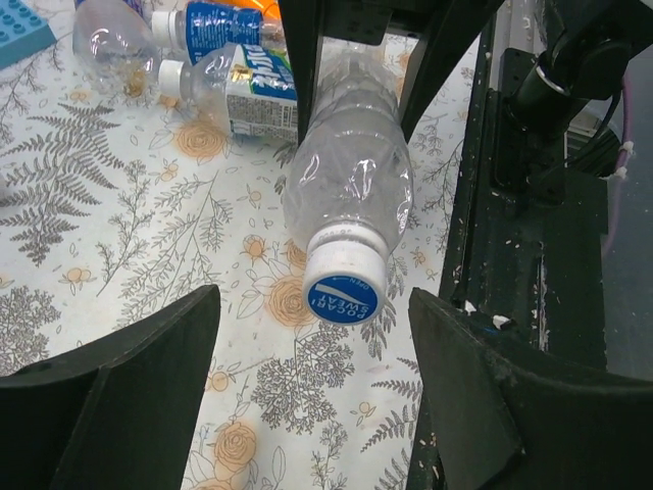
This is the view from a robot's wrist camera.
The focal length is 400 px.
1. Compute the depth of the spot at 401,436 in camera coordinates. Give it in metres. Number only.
0.273
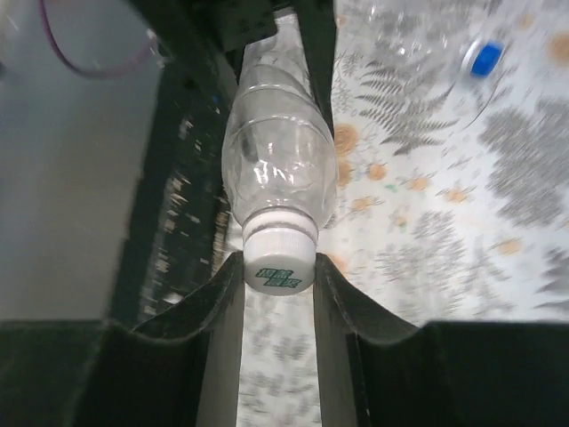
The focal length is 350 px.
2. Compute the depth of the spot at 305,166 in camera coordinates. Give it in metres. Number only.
0.154
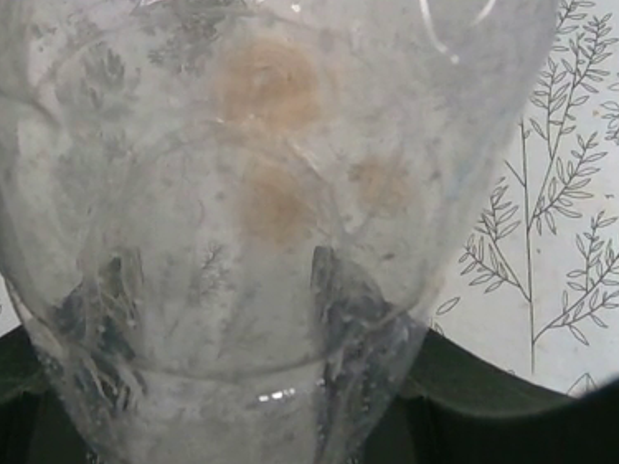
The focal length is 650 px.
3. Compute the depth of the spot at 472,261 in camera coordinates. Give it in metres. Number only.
0.236
